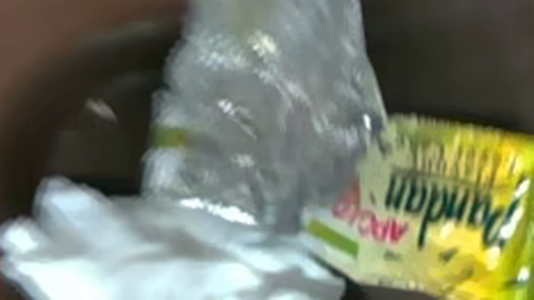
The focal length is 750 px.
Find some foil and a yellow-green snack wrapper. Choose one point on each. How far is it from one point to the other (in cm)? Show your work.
Foil: pixel (255, 97), depth ≈ 22.1 cm
Yellow-green snack wrapper: pixel (452, 218), depth ≈ 22.5 cm
Gap in the image plane ≈ 6.9 cm
Depth gap = 22.5 - 22.1 = 0.4 cm
Distance = √(gap in the image plane² + depth gap²) = √(6.9² + 0.4²) = 6.9 cm
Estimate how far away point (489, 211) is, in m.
0.225
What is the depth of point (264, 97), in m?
0.221
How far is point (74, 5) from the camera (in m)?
0.248
